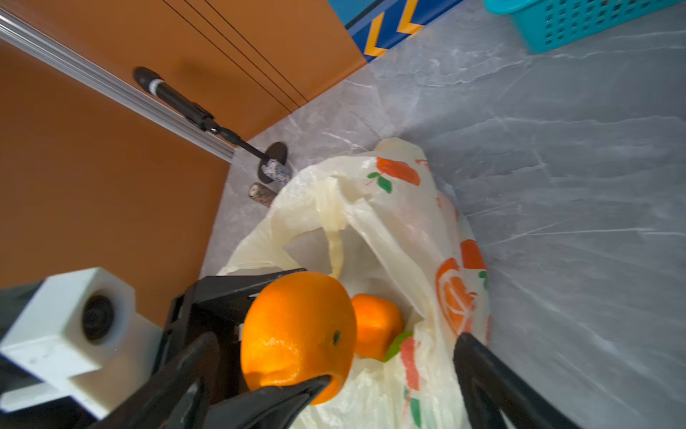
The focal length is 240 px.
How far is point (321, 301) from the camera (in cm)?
13.7
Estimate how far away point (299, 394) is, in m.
0.126
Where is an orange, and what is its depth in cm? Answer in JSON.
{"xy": [298, 325], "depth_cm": 12.6}
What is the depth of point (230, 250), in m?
0.665
